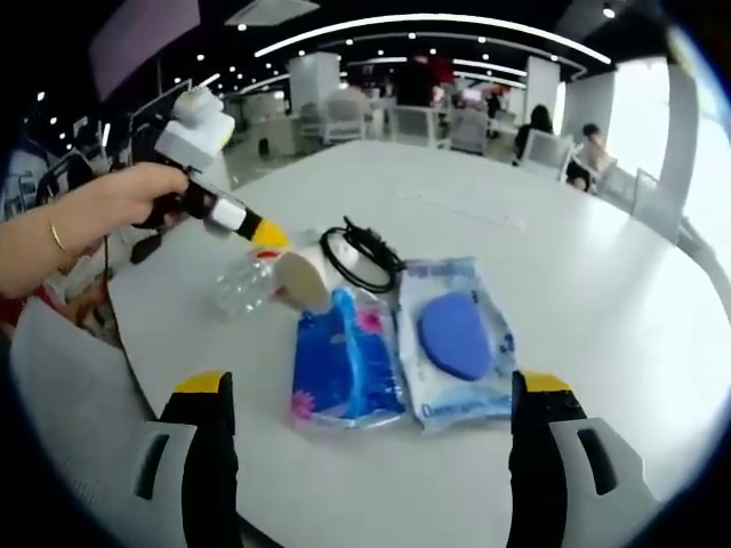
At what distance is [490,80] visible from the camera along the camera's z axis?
11.319 ft

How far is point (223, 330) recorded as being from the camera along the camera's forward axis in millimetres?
248

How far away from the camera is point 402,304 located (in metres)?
0.260

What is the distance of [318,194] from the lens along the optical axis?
540 millimetres

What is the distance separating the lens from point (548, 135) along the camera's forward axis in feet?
4.356

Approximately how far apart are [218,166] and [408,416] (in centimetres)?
213.6

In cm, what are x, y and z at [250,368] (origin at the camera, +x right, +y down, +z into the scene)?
(-12.3, 10.2, 21.4)

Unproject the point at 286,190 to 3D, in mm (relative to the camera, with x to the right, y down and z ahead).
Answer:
(-217, -206, 577)

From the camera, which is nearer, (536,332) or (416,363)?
(416,363)

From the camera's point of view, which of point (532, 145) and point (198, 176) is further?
point (532, 145)

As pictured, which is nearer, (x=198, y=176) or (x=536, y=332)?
(x=198, y=176)

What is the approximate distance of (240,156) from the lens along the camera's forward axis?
3.997 metres

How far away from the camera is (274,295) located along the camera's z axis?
0.959 ft

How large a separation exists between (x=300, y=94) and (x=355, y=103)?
2696 mm

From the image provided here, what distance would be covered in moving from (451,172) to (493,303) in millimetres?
540

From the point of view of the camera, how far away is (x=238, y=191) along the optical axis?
2.001 feet

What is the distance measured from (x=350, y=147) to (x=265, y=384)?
0.981m

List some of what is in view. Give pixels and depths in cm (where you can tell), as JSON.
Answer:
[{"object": "cable", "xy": [360, 257]}, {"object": "pad packet", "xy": [457, 337], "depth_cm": 22.6}, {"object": "tissue pack", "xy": [343, 365], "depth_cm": 18.9}]
